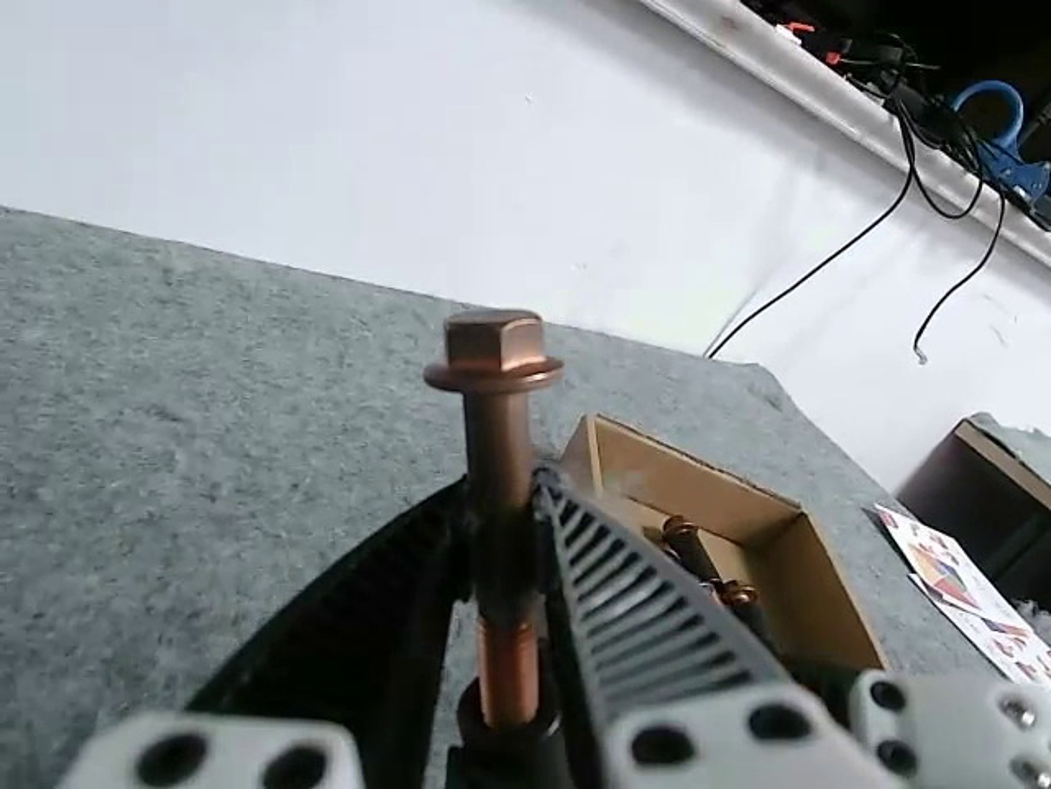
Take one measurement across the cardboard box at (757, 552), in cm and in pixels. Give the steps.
Actual span ~ 18.4 cm
Edge pixels: (587, 416), (881, 650)
Span in the image = sqrt((881 - 587)**2 + (650 - 416)**2) = 376 px
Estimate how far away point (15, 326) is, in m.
0.313
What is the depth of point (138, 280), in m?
0.382
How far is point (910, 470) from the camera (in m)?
1.068
